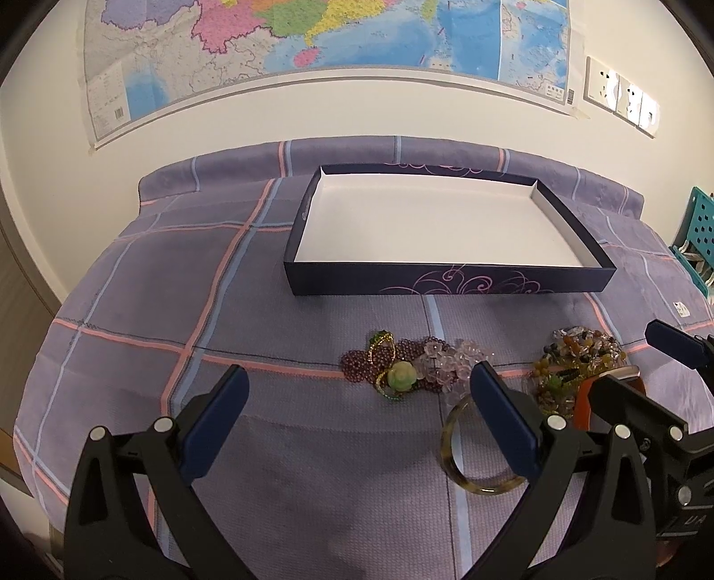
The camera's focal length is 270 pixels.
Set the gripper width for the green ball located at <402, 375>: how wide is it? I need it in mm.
15 mm
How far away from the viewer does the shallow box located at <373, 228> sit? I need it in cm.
25.8 cm
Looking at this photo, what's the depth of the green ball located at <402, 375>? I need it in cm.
14.3 cm
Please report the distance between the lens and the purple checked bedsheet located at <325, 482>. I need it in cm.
11.1 cm
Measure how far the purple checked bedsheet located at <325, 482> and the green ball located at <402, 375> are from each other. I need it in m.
0.071 m
